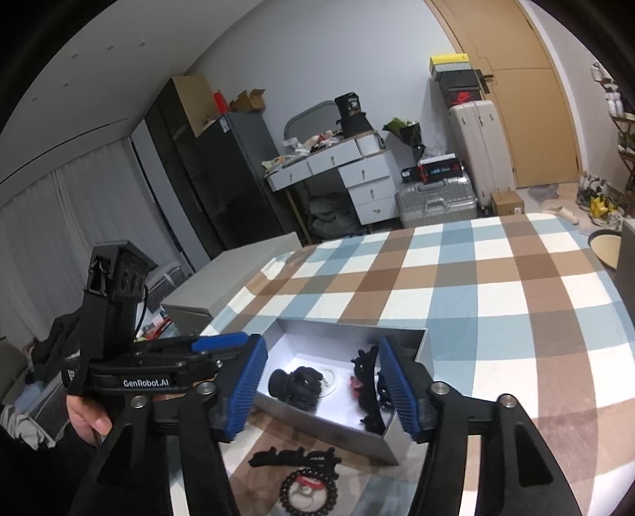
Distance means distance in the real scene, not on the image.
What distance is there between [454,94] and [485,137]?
34.7 centimetres

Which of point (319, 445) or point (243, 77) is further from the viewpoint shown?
point (243, 77)

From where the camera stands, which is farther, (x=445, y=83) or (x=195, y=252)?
(x=195, y=252)

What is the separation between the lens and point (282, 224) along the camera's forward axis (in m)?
2.081

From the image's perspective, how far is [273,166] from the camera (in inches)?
73.76

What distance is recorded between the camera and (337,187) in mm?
2110

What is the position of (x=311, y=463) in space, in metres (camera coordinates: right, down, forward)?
(-0.011, 0.158, 0.161)

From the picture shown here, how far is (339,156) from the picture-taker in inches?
60.58

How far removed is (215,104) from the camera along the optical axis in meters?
2.001

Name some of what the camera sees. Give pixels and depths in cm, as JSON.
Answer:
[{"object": "long black toothed clip", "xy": [367, 387], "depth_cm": 20.0}, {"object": "black comb-like clip", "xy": [296, 457], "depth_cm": 17.2}]

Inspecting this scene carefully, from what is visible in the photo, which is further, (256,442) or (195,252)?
(195,252)

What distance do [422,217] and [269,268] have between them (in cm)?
104.3

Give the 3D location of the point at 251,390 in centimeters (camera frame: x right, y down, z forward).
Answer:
(-3.0, 4.6, 8.8)

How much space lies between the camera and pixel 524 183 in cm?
142.4

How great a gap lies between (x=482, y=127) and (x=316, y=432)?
1615 mm

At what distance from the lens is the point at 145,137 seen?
6.871 ft

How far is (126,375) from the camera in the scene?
0.106 m

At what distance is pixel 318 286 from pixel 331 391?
0.818 feet
